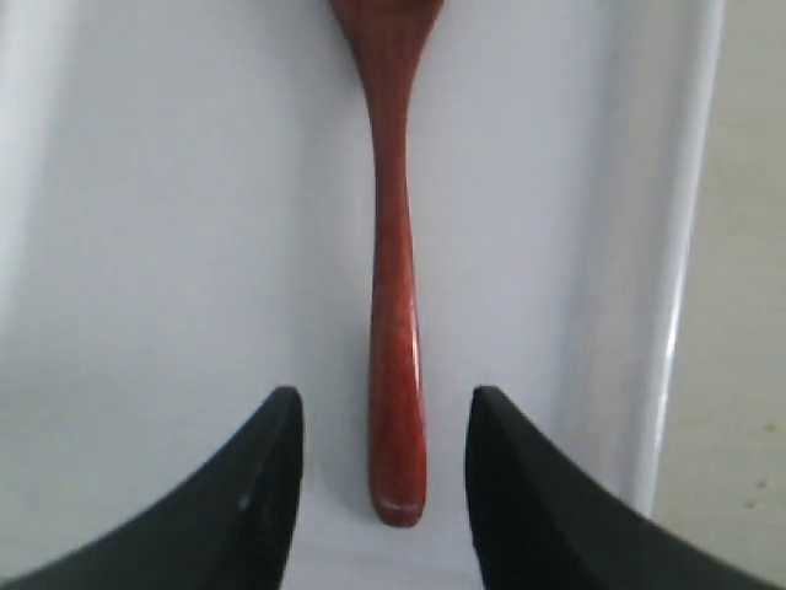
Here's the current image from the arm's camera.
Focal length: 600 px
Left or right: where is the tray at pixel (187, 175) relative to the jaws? left
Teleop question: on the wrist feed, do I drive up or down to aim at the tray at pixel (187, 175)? up
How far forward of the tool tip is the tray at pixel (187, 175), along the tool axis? 3.0 inches
